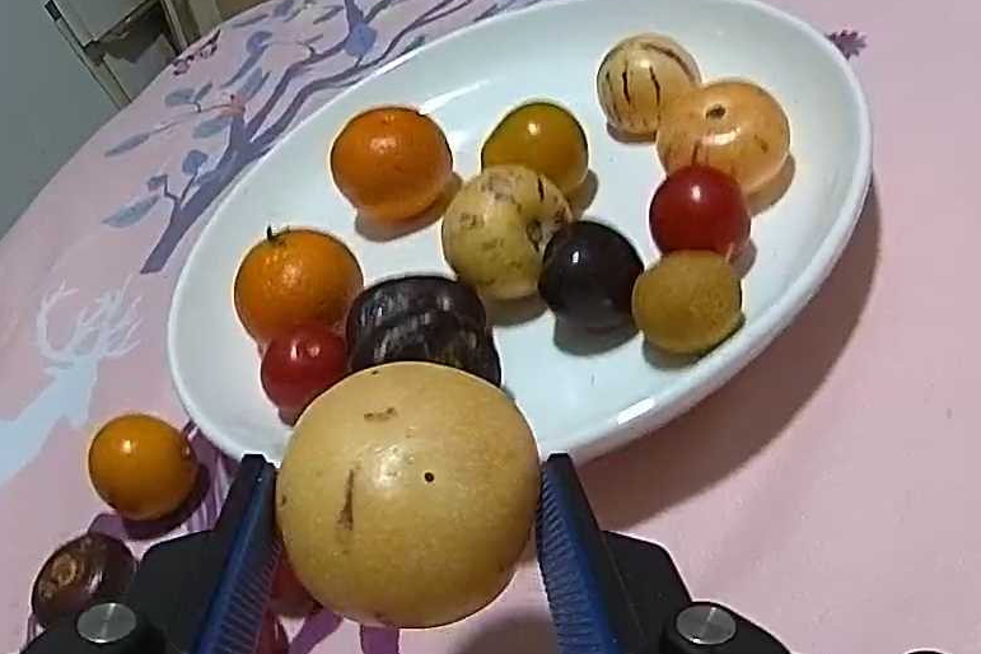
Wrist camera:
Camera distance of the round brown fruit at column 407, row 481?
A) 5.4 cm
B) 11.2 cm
B
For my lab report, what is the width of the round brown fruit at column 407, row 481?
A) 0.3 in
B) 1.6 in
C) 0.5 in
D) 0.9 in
B
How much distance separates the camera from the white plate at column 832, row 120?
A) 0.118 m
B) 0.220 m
B
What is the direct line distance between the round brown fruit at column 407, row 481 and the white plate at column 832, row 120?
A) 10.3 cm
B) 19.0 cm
B
